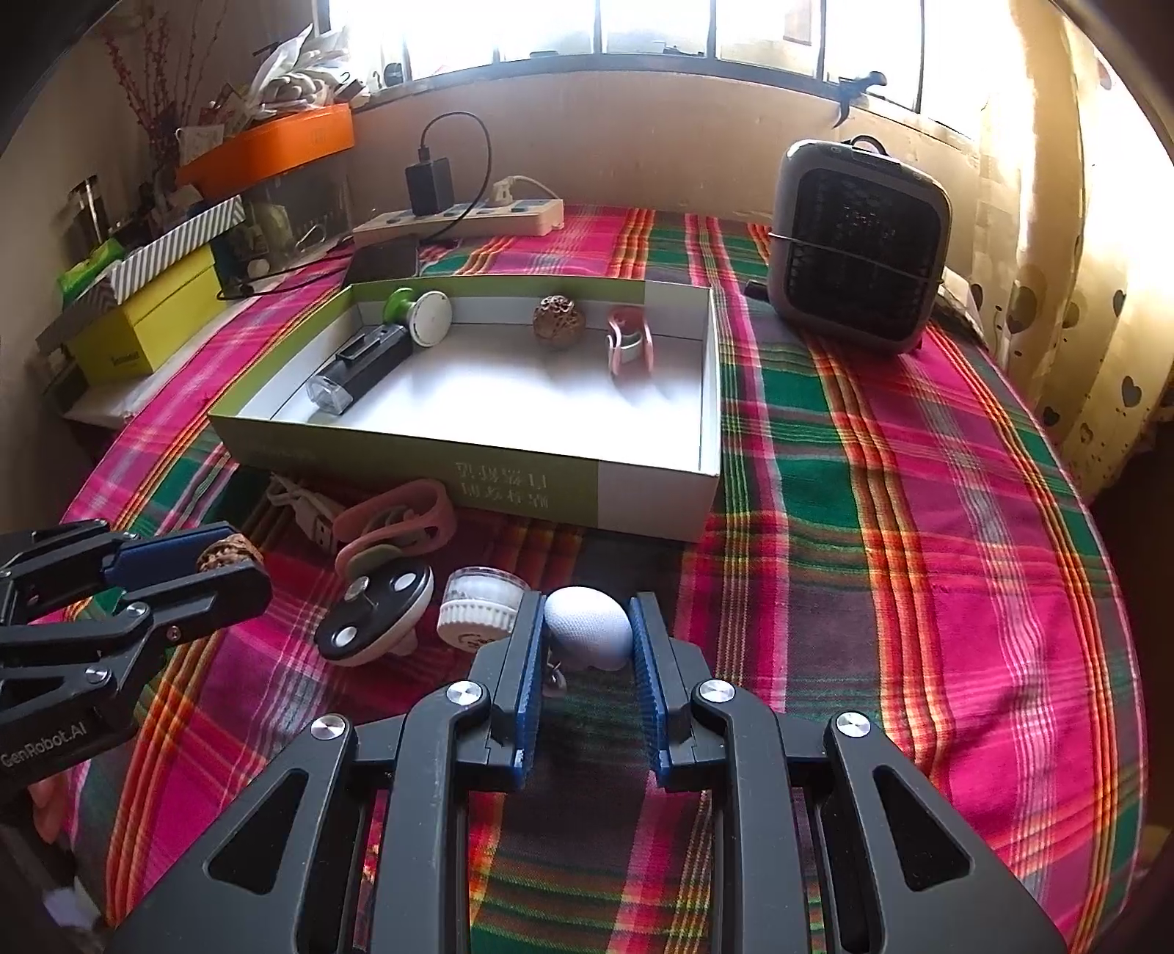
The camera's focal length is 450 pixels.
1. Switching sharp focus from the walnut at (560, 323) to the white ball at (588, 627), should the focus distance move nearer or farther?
Nearer.
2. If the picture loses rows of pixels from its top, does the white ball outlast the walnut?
Yes.
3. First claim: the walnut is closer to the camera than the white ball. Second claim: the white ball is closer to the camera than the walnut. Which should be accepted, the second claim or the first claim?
The second claim.
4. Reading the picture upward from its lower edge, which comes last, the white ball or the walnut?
The walnut.
